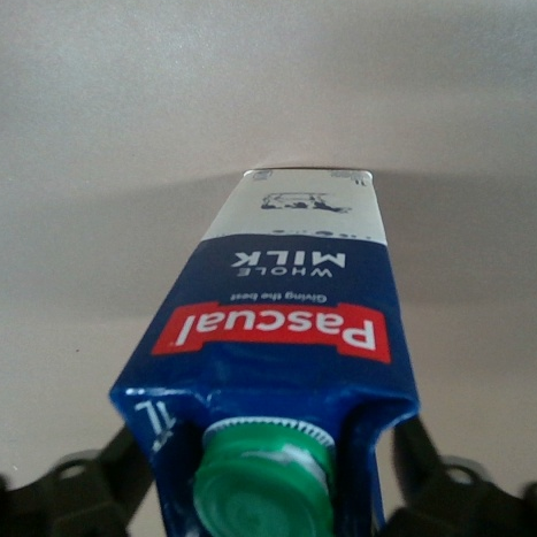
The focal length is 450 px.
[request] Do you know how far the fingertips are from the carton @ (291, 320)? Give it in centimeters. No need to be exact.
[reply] 7 cm
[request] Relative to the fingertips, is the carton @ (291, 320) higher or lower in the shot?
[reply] higher
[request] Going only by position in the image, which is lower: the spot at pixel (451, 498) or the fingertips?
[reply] the spot at pixel (451, 498)
